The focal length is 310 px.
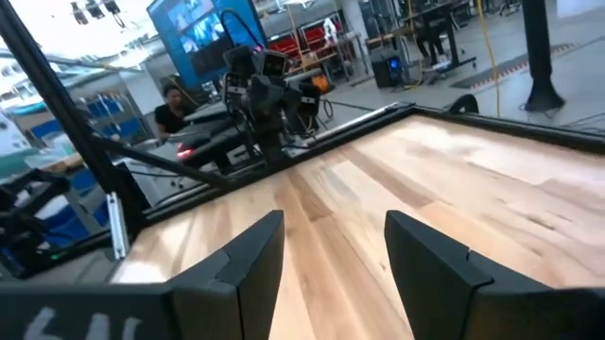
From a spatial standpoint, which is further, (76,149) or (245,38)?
(245,38)

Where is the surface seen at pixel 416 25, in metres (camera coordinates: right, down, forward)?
(1.539, -2.069, 4.278)

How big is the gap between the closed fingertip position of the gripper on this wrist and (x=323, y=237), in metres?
0.329

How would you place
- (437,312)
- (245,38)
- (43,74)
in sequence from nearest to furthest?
(437,312), (43,74), (245,38)

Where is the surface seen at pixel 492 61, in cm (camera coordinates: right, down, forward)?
(247.7, -147.7, 406.3)

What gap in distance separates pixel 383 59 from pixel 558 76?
7.654ft

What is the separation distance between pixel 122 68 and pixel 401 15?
13.906 feet

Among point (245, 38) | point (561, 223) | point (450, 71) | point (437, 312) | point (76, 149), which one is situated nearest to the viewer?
point (437, 312)

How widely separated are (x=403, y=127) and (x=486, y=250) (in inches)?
18.03

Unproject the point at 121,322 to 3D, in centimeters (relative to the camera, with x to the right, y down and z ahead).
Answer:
(-2.2, 1.8, 3.5)

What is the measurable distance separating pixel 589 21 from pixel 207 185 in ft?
18.244

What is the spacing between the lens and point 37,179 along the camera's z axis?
816 millimetres

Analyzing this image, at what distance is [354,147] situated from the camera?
28.24 inches

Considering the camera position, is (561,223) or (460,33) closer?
(561,223)

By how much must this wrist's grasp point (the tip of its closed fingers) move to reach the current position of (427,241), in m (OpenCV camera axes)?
(0.020, -0.001, -0.031)

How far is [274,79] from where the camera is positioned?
1.882 ft

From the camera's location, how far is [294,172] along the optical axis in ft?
2.338

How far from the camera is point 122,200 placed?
0.687 meters

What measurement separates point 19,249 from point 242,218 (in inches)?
20.88

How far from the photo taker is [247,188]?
0.735 meters

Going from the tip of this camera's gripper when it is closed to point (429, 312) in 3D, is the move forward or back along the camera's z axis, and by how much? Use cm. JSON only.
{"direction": "back", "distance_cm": 3.4}

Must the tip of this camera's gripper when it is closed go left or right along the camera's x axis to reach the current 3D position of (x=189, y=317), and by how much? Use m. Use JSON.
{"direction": "left", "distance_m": 0.025}

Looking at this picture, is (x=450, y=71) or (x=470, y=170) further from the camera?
(x=450, y=71)

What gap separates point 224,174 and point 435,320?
0.768 m

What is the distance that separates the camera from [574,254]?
10.38 inches

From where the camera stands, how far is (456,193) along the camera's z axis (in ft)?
1.343

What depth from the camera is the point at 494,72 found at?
12.124ft
